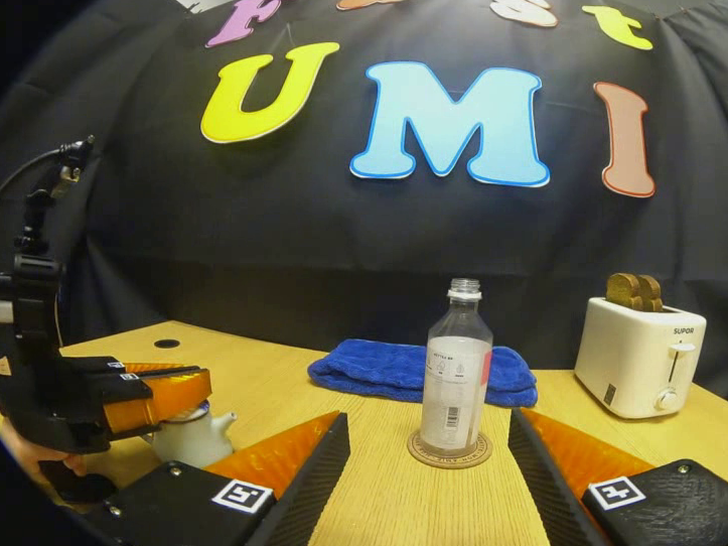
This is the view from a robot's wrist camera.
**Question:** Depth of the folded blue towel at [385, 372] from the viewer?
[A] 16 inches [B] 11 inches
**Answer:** [A] 16 inches

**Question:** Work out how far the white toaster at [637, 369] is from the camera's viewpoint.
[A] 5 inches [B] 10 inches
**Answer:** [B] 10 inches

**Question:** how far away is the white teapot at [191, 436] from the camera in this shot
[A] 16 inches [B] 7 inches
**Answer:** [B] 7 inches

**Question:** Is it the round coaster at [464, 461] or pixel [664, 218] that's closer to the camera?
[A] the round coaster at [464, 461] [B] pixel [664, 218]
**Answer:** [A] the round coaster at [464, 461]

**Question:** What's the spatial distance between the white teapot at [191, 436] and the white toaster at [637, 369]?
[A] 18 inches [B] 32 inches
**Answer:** [A] 18 inches

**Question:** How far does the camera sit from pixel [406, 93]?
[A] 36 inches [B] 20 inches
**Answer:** [B] 20 inches

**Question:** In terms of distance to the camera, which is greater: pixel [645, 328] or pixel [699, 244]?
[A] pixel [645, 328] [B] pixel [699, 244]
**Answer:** [B] pixel [699, 244]

